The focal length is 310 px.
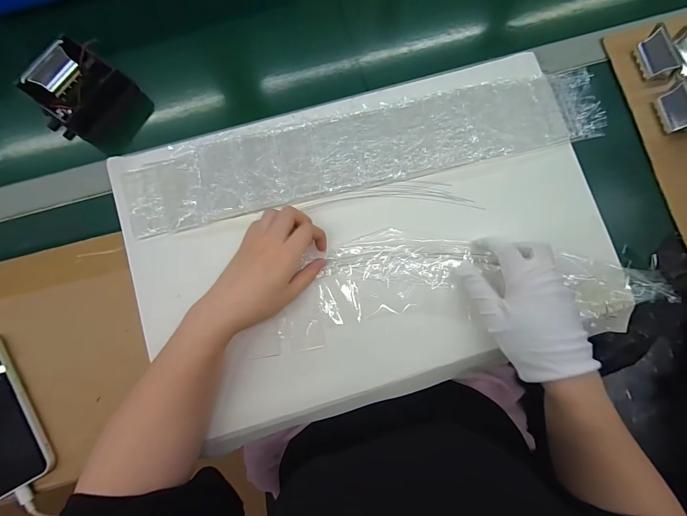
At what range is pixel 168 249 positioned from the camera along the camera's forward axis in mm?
398

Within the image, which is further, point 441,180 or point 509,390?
point 509,390

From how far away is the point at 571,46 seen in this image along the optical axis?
16.39 inches

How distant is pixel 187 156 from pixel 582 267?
46.9cm

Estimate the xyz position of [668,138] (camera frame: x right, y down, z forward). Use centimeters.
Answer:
(40.1, -14.8, 38.8)

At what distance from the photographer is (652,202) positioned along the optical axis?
385mm

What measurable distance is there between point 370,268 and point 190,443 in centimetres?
25.9

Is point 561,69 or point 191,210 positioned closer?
point 191,210

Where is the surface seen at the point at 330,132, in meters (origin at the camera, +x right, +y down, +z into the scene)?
(-0.015, -0.147, 0.371)

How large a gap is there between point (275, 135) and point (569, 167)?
0.357 meters

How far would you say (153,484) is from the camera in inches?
11.79

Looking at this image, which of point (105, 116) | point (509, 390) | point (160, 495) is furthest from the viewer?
point (509, 390)

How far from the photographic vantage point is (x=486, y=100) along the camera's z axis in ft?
1.256

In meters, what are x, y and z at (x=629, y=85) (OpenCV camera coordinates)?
(0.370, -0.223, 0.406)

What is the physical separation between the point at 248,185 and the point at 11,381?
1.092 feet

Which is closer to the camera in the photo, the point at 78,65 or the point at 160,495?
the point at 160,495

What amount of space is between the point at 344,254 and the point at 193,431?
24.0 centimetres

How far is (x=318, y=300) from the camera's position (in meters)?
0.359

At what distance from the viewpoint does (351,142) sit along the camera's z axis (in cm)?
37.0

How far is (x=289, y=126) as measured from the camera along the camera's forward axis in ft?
1.244

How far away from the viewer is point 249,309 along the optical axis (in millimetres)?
306

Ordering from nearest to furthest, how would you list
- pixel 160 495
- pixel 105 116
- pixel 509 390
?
pixel 160 495 → pixel 105 116 → pixel 509 390

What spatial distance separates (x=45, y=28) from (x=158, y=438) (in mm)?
584
